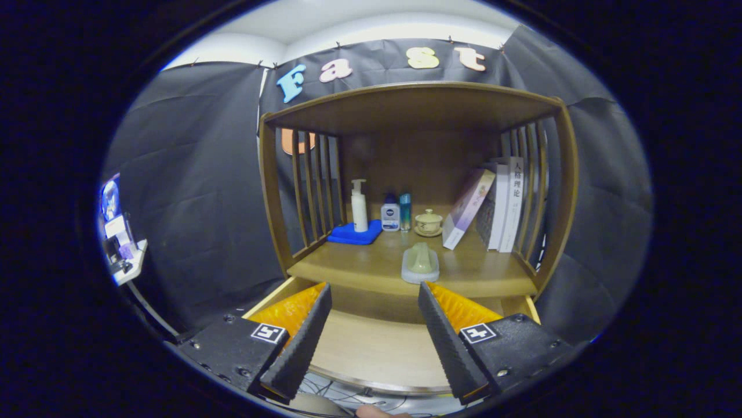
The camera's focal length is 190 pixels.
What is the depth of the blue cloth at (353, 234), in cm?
57.7
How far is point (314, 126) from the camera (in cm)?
41.4
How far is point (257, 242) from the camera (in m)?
1.023
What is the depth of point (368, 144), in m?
0.583
